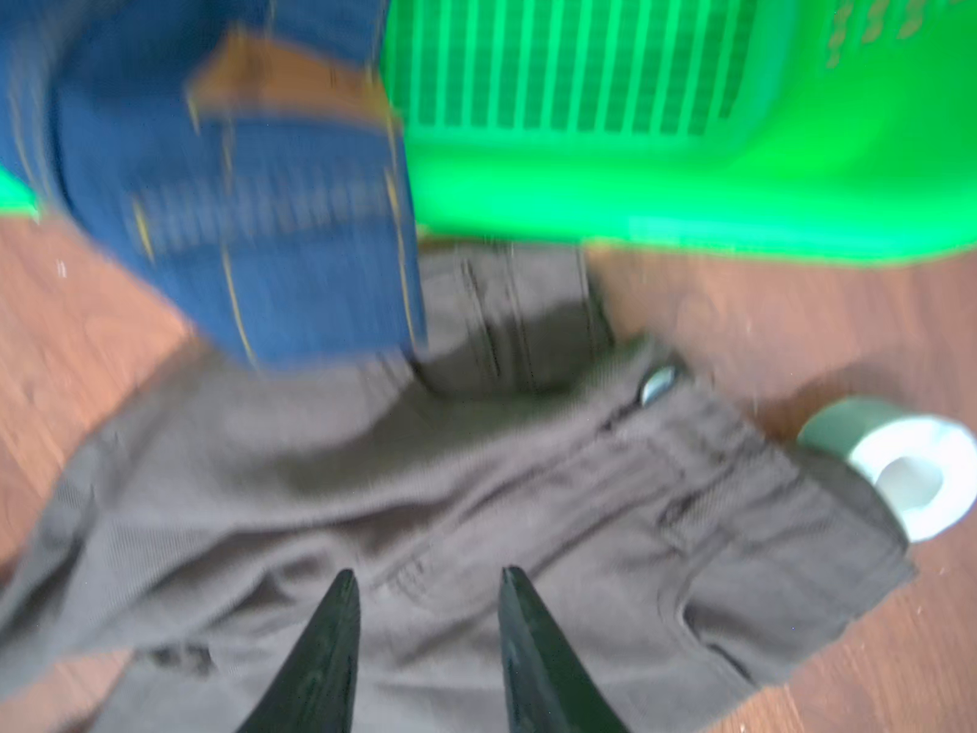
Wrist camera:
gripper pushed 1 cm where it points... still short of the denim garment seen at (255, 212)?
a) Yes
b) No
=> a) Yes
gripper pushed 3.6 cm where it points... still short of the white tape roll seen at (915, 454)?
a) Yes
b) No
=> a) Yes
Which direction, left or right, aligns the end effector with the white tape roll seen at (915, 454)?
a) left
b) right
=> b) right
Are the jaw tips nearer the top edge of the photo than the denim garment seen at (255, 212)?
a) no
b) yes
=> a) no
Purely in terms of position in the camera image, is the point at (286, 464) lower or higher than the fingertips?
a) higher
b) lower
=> a) higher
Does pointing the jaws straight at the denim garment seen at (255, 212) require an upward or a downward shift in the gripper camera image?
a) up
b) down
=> a) up
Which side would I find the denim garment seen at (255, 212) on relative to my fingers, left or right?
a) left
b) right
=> a) left
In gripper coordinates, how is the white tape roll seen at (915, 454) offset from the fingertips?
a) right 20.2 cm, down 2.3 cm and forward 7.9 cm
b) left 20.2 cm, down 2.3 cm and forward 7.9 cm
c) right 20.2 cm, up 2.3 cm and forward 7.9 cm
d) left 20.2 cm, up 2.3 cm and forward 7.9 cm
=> a) right 20.2 cm, down 2.3 cm and forward 7.9 cm
